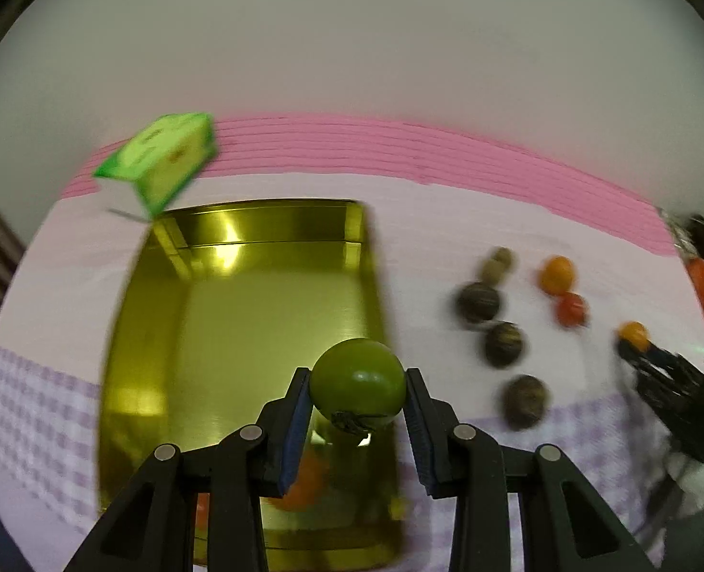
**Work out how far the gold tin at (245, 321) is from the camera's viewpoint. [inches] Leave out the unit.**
8.2

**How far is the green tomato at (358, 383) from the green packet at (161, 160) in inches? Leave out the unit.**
11.5

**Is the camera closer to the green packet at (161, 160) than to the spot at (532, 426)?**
No

